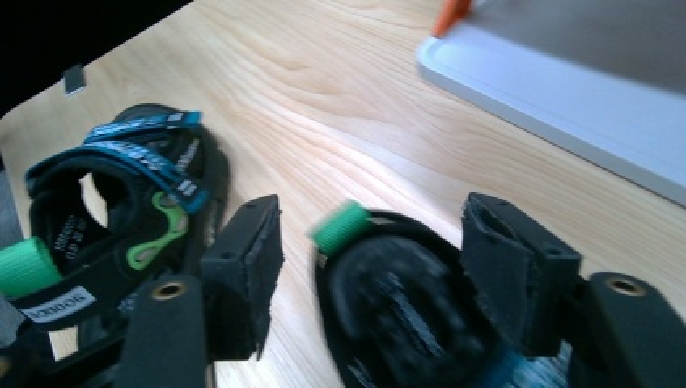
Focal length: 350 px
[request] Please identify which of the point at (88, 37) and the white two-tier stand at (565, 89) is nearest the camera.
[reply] the white two-tier stand at (565, 89)
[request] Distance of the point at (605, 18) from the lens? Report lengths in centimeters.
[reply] 25.3 cm
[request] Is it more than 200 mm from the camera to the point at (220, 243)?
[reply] no
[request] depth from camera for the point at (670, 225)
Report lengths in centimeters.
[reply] 17.7 cm
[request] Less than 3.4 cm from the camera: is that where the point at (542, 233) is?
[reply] no
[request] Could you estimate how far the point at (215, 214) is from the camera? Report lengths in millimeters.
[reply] 227 mm
